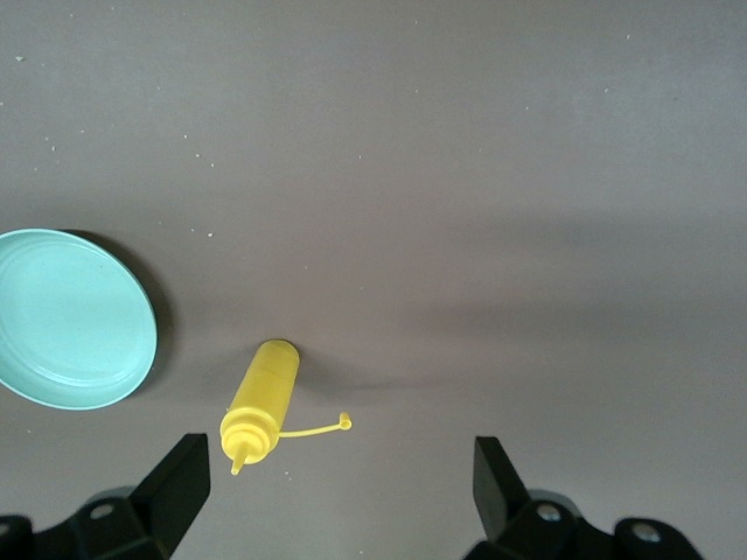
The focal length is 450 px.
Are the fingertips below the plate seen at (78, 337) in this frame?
Yes.
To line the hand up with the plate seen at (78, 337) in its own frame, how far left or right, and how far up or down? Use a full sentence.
To center the plate seen at (78, 337) on the tool axis, the gripper moves 30.9 cm to the left and 3.8 cm down.
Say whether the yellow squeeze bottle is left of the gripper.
yes
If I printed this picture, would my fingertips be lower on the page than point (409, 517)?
No.
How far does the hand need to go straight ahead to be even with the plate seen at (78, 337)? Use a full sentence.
Ignoring sideways offset, the plate is ahead of the fingertips along the approach axis by 32.2 cm.
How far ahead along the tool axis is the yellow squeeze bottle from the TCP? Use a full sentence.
The forward distance from the fingertips along the gripper's pointing direction to the yellow squeeze bottle is 18.5 cm.
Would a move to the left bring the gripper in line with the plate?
yes
